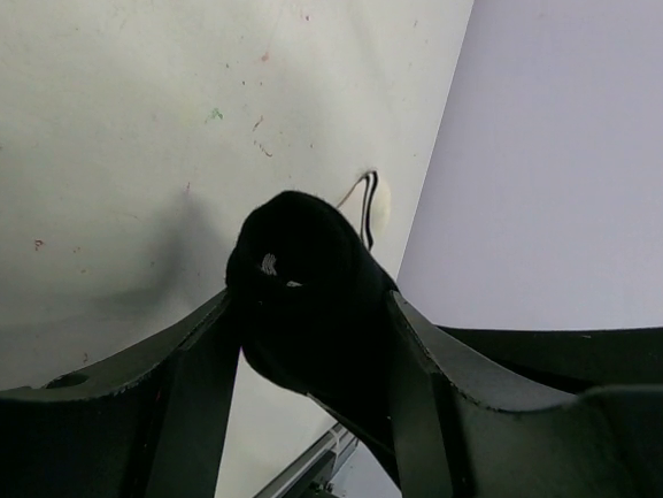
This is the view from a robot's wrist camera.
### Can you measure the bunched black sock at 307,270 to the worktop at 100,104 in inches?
2.8 inches

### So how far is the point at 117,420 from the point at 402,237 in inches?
22.1 inches

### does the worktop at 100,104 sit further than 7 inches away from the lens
no

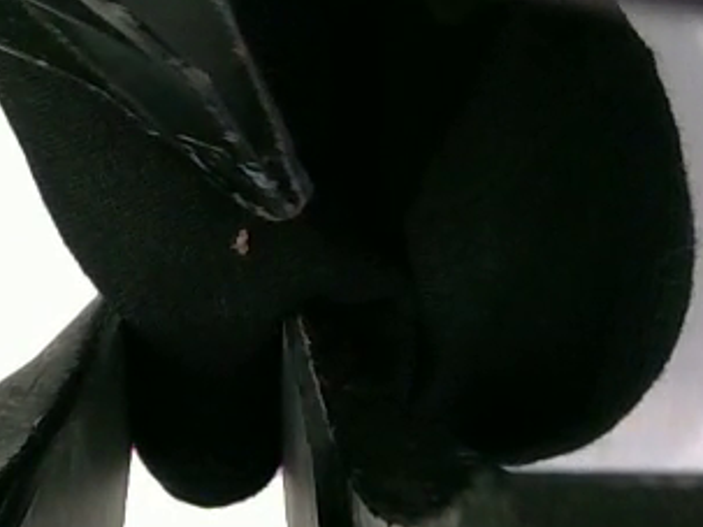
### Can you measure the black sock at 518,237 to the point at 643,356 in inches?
0.9 inches

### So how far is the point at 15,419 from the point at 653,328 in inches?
3.3 inches

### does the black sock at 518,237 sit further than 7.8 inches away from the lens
no

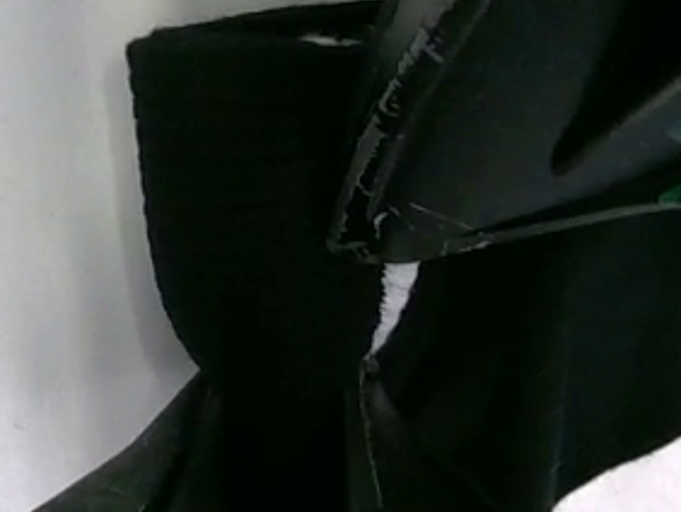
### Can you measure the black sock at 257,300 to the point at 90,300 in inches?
1.3 inches

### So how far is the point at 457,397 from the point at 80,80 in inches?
3.1 inches

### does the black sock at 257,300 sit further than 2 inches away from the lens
yes

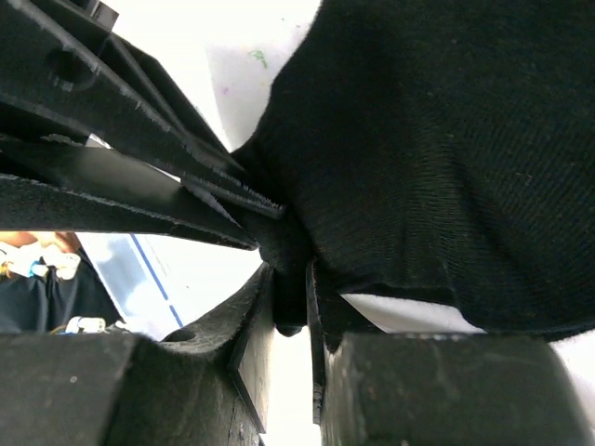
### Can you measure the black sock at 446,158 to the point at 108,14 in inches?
4.8 inches

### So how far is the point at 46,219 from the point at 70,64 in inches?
1.6 inches

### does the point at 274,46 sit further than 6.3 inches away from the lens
no

